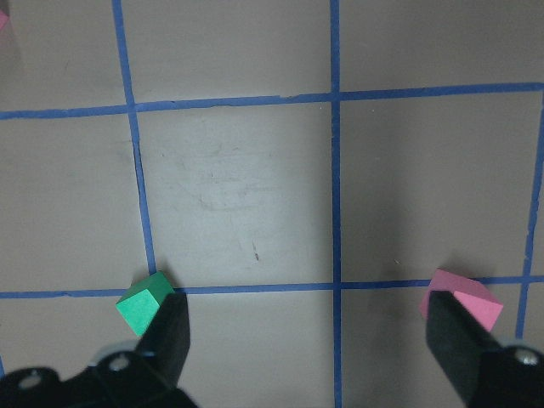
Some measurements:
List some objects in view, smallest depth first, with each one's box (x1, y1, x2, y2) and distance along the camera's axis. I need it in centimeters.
1. pink cube: [419, 269, 503, 332], 45.0 cm
2. green cube: [116, 272, 174, 336], 47.6 cm

